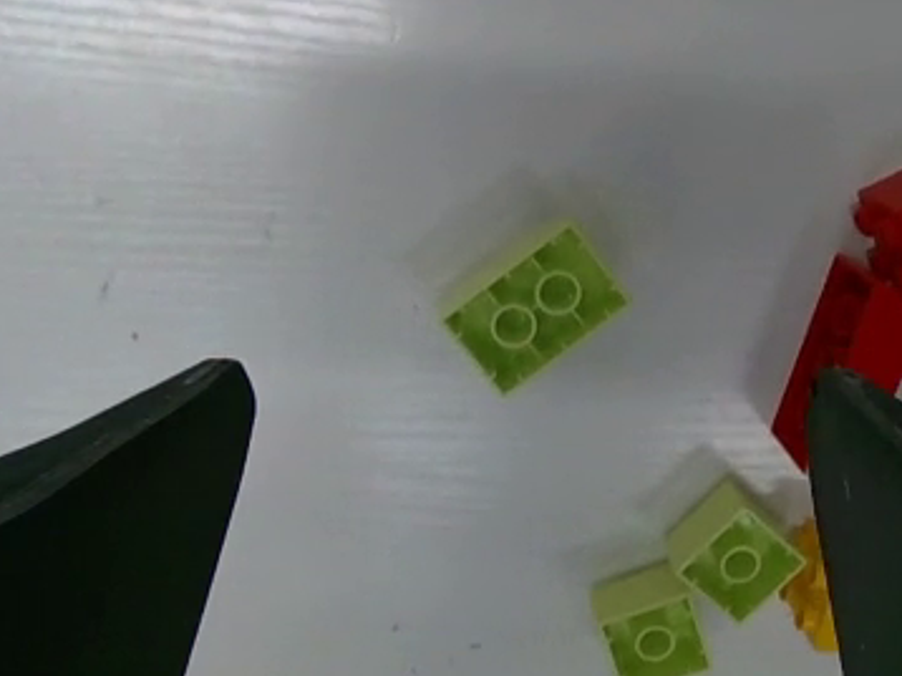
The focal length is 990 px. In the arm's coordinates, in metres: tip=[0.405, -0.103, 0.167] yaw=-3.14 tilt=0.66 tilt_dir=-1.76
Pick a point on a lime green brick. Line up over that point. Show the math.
Lime green brick: pixel (537, 306)
Spot straight below the gripper: (461, 213)
Error right in the picture: about 0.021 m
Error up in the picture: about -0.024 m
Picture right, in the arm's axes = (cos(yaw), sin(yaw)) = (cos(-3.14), sin(-3.14)) = (-1.000, -0.002)
Picture up, in the arm's axes = (-sin(yaw), cos(yaw)) = (0.002, -1.000)
Move = error right * picture right + error up * picture up = 0.021 * (-1.000, -0.002) + (-0.024) * (0.002, -1.000) = (-0.021, 0.024) m
New position = tip + move = (0.405, -0.103) + (-0.021, 0.024) = (0.384, -0.079) m
Length of the move = sqrt((-0.021)^2 + 0.024^2) = 0.032 m
Lined up before moving (within 0.02 m)? 0.032 >= 0.02, so no
